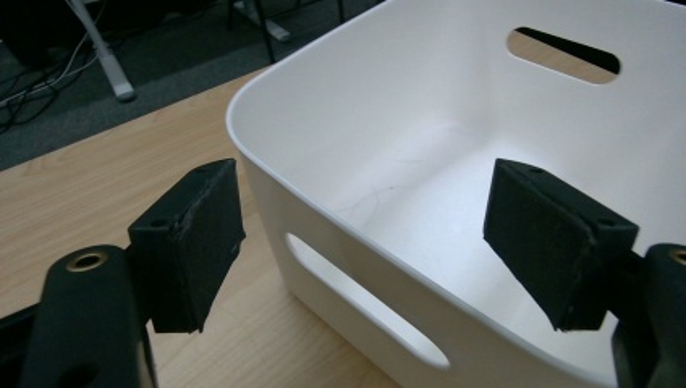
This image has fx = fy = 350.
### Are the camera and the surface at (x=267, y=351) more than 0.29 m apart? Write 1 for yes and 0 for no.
0

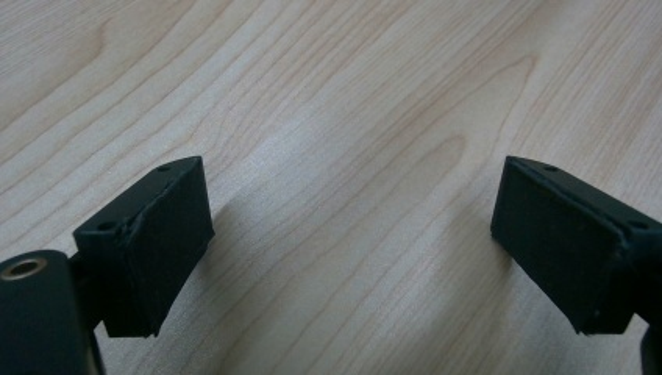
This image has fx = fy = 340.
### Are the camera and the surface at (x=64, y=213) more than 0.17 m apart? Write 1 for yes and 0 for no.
0

